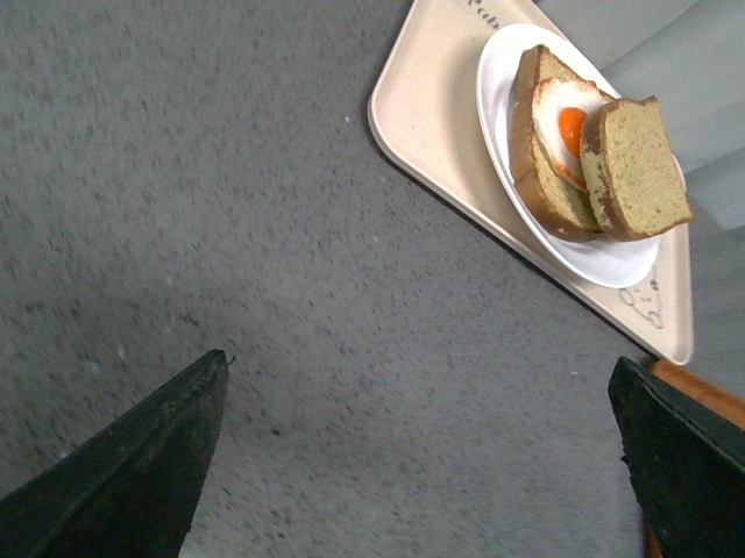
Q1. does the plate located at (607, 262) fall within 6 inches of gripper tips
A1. no

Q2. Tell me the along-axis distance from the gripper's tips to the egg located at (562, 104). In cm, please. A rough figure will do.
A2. ~29 centimeters

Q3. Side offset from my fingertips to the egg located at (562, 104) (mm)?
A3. right: 133 millimeters

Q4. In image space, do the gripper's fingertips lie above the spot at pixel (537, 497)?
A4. yes

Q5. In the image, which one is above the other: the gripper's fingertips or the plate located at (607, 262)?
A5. the plate located at (607, 262)

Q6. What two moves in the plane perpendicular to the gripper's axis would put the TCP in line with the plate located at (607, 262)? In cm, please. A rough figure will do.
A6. right: 17 centimeters / down: 10 centimeters

